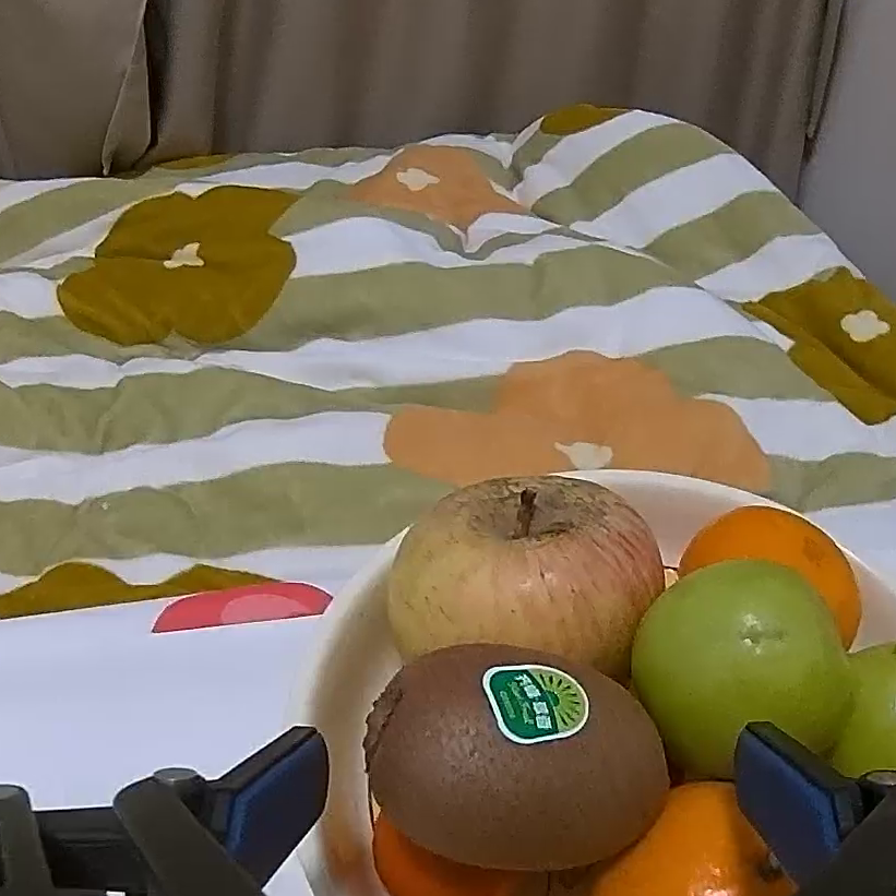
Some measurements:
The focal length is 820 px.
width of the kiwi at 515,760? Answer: 43 mm
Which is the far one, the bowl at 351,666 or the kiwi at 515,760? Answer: the bowl
